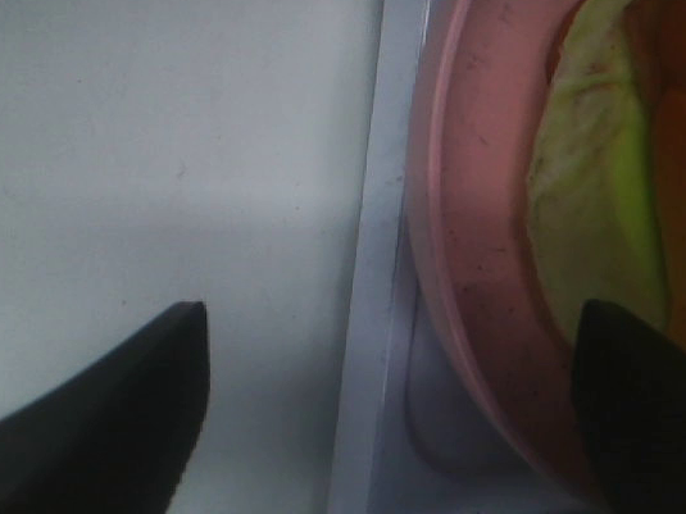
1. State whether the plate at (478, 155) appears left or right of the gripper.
right
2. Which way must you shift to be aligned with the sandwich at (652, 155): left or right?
right
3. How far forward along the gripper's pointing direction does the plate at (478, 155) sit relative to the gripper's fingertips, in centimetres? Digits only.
5.7
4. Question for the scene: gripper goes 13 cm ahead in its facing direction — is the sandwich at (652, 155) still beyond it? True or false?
False.
